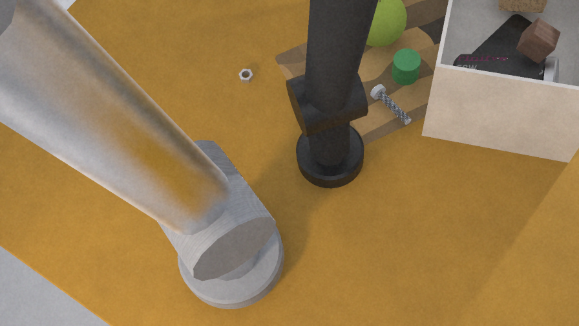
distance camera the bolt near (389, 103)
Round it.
About 0.93 m.
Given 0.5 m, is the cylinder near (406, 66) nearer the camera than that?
No.
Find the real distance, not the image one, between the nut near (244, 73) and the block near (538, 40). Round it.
About 0.42 m.
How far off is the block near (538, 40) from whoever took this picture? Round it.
About 0.79 m.
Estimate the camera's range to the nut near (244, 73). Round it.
About 0.98 m.
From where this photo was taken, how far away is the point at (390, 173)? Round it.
About 0.89 m.
